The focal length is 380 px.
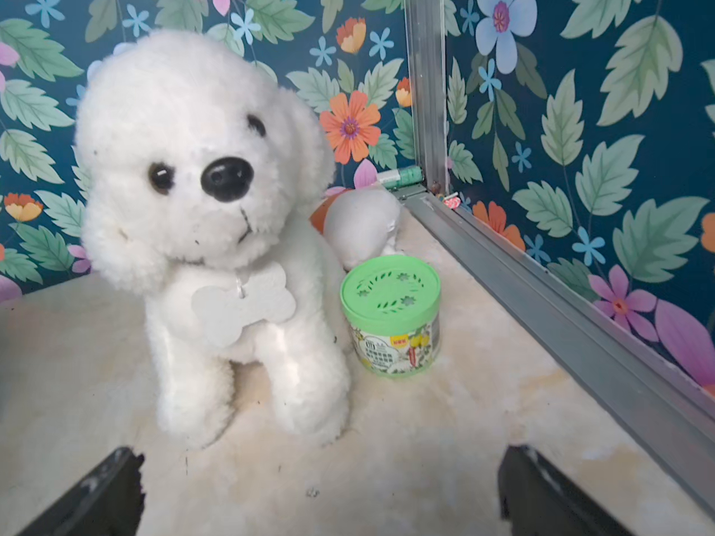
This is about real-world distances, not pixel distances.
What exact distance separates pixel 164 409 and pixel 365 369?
13.7 cm

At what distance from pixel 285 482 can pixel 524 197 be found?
0.321 meters

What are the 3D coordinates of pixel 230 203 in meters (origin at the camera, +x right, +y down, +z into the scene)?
(-0.055, -0.026, 0.156)

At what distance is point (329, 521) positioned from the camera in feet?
0.663

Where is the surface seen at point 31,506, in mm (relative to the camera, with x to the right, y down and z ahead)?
(-211, 144, 222)

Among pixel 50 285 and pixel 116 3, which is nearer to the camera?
pixel 116 3

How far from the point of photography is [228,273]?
0.631ft

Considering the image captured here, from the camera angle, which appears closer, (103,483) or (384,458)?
(103,483)

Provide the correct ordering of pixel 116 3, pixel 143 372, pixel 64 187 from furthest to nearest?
pixel 64 187 > pixel 116 3 > pixel 143 372

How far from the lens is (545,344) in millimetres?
294

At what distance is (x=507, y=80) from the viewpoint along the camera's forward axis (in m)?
0.366

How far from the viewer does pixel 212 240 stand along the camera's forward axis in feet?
0.530

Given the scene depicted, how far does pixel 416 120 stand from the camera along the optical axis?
48.5 centimetres

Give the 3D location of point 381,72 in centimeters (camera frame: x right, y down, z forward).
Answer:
(2.7, -22.7, 46.6)

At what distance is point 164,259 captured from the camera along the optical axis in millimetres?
182

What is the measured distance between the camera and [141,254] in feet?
0.569

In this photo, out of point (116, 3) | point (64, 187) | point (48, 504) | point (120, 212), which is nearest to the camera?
point (120, 212)

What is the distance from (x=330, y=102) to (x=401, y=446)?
37.7cm

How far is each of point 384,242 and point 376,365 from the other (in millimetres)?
146

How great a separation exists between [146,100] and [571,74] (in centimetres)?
30.3

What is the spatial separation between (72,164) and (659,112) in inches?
21.48

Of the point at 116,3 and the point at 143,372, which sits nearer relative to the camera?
the point at 143,372

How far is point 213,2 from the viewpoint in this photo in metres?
0.374
